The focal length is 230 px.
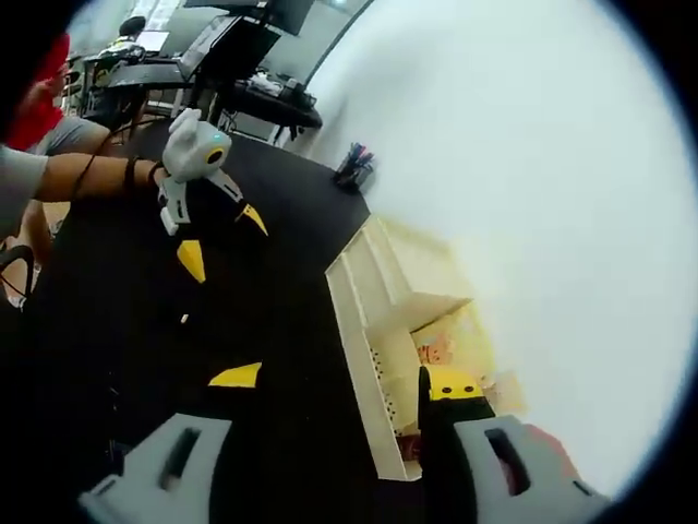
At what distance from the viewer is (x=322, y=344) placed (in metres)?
0.307

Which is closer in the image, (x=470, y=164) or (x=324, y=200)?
(x=470, y=164)

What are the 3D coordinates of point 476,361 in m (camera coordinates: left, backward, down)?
(-0.178, -0.258, 0.137)

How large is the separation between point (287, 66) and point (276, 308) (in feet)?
7.976

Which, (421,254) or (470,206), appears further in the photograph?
(470,206)

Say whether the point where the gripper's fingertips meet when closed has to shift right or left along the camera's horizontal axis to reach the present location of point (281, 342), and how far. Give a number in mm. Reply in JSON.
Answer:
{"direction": "left", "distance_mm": 92}

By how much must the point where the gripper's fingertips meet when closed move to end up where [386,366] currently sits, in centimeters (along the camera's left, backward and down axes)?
(-5.1, -19.7, 10.5)

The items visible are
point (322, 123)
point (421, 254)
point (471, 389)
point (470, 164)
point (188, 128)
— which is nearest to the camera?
point (471, 389)

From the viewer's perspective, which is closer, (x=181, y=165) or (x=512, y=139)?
(x=181, y=165)

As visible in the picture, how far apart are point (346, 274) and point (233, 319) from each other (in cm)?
17.4

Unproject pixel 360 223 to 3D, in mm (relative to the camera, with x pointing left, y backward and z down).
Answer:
(-38, -592, -97)

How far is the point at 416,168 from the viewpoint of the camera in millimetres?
544

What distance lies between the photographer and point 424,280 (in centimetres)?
27.2

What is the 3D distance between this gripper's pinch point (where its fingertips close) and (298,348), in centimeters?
17.9

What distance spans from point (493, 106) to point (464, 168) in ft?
0.603

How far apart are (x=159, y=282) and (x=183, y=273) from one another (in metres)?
0.037

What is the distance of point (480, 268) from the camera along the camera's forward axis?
14.55 inches

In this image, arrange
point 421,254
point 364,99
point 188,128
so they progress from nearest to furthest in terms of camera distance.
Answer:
point 188,128 < point 421,254 < point 364,99

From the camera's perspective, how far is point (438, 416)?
0.065 meters

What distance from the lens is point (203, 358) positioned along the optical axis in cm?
20.2

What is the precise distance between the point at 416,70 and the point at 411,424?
0.966 m

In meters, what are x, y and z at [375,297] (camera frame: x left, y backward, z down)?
(-0.038, -0.287, 0.046)

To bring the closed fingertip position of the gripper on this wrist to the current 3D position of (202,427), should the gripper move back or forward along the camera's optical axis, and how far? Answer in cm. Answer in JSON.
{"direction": "back", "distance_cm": 8.0}

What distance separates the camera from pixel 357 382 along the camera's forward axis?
281mm

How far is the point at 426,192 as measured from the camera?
506 millimetres

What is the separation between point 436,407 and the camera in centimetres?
7.1

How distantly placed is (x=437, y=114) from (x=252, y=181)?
1.655 ft
